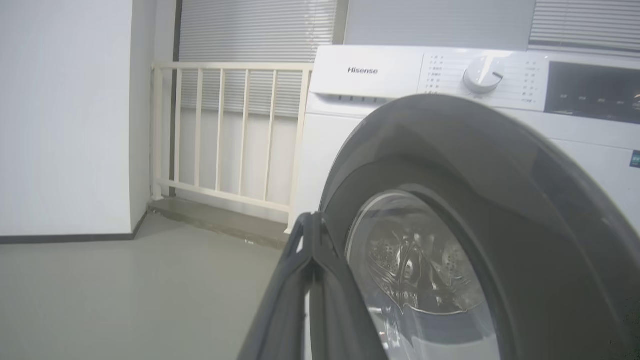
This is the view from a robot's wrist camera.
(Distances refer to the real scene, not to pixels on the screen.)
Input: Please compute the straight-line distance between the spot at (268, 111) and the spot at (92, 148). Reply in plain English.
Output: The estimated distance from the spot at (92, 148) to the spot at (268, 111) is 82.9 centimeters.
Input: How far away from the viewer does the spot at (413, 80) sit? Reply in plain English.
Output: Relative to the camera, the spot at (413, 80) sits at a depth of 42.5 centimeters.
Input: What is the distance between the camera and the spot at (268, 181)? Reply in plain English.
Output: The range from the camera to the spot at (268, 181) is 142.2 centimeters.
Input: If I'm looking through this camera, how far away is the spot at (92, 148)? Reply in plain English.
Output: Measured from the camera, the spot at (92, 148) is 110.4 centimeters away.
Input: Compute the depth difference, the spot at (268, 111) minus the spot at (131, 280). Reply in plain English.
Output: With the spot at (131, 280) set to zero depth, the spot at (268, 111) sits at 39.2 centimeters.
Input: In this picture, how far from the camera is the spot at (569, 33)? Reply in plain English.
Output: From where the picture was taken, the spot at (569, 33) is about 95.5 centimeters away.
Input: For this image, determine the depth of the spot at (62, 261). Reply in plain English.
Output: The spot at (62, 261) lies at roughly 99.6 centimeters from the camera.
